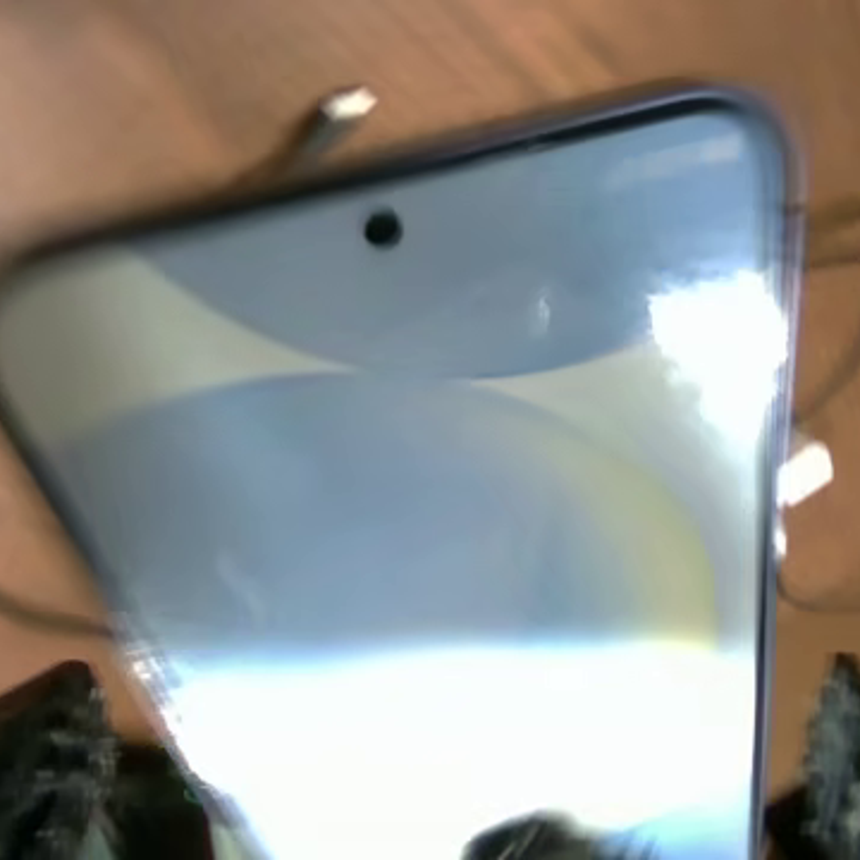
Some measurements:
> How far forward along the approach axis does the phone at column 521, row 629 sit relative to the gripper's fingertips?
0.6 cm more.
